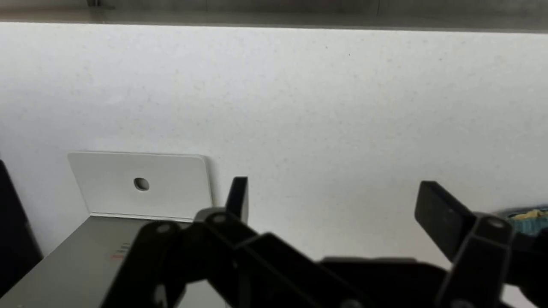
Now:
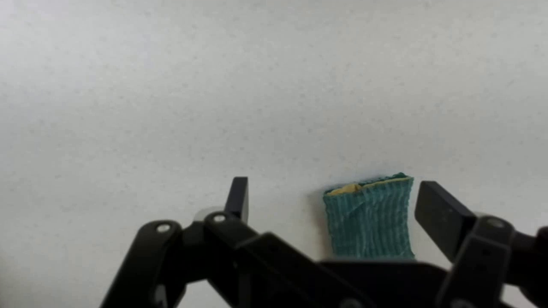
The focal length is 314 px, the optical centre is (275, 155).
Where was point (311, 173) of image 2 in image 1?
[495, 196]
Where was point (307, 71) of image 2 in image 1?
[508, 120]
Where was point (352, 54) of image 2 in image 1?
out of view
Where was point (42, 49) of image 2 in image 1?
[301, 109]
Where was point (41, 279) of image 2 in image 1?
hidden
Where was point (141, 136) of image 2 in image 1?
[360, 167]
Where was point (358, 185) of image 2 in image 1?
[543, 210]
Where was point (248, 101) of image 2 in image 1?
[452, 142]
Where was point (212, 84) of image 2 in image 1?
[424, 131]
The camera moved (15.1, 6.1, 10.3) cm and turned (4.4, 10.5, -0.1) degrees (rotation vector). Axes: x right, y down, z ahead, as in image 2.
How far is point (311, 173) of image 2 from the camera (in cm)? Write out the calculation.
Match in image 1: (495, 196)
Lens distortion: small
With the camera's turn undone = (495, 196) rotated by (-4.4, -10.5, 0.1) degrees = (420, 216)
Disparity in x = 420 − 311 = 109 px
Pixels from centre = 420 − 275 = 145 px
Depth = (focal length × move right − pixels from centre × move ahead) / disparity = (314 × 15.1 − 145 × 10.3) / 109 = (4741.4 − 1493.5) / 109 = 3247.9 / 109 = 29.8 cm
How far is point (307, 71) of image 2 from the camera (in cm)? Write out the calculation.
Match in image 1: (508, 120)
Lens distortion: small
With the camera's turn undone = (508, 120) rotated by (-4.4, -10.5, 0.1) degrees = (428, 147)
Disparity in x = 428 − 307 = 121 px
Pixels from centre = 428 − 275 = 153 px
Depth = (focal length × move right − pixels from centre × move ahead) / disparity = (314 × 15.1 − 153 × 10.3) / 121 = (4741.4 − 1575.9) / 121 = 3165.5 / 121 = 26.2 cm
